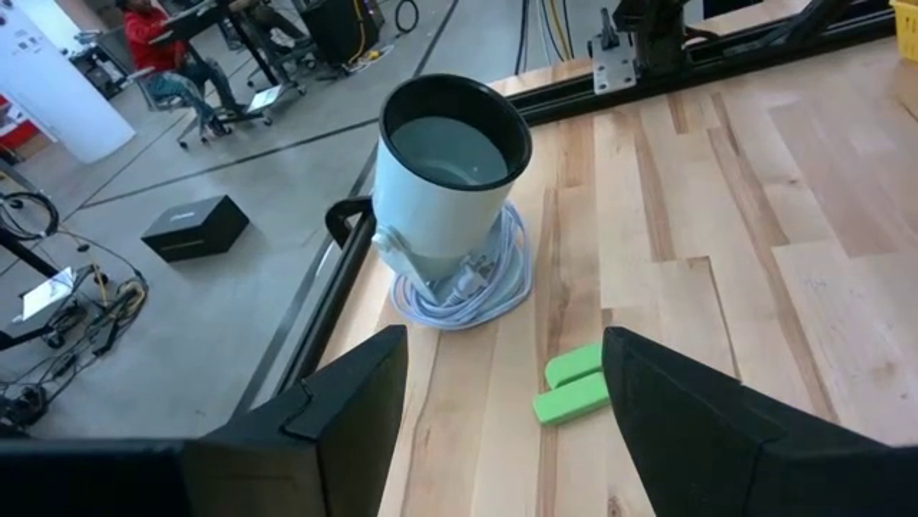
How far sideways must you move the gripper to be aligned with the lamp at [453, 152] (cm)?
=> 1.9 left
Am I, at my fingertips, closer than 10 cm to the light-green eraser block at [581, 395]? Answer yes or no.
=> no
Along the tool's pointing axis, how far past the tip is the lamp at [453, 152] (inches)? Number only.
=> 12.5
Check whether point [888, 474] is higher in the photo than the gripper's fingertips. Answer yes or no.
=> no
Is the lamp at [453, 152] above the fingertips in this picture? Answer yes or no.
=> yes
